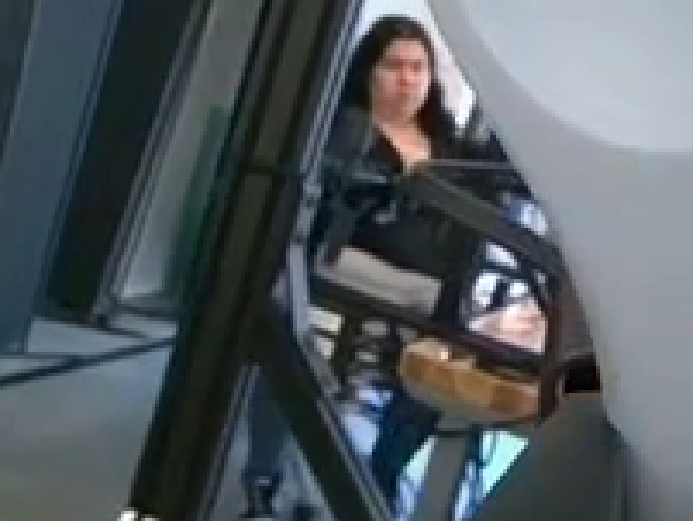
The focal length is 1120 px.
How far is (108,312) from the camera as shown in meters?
3.630

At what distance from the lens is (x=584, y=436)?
0.092 meters

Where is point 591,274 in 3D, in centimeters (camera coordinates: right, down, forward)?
(1.9, 0.1, 8.7)

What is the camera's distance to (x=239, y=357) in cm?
60.5

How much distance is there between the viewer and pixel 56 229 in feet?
11.225

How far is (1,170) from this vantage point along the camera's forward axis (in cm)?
307.2

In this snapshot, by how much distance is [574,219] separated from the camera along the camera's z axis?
0.087 meters

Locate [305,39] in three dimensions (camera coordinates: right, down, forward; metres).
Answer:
(-0.018, -0.110, 0.579)

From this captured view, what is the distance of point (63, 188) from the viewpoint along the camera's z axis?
335.7cm

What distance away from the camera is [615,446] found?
0.089m

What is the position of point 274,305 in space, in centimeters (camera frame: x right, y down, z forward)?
(-3.4, 2.3, 59.9)

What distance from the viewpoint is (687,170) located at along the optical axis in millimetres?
84
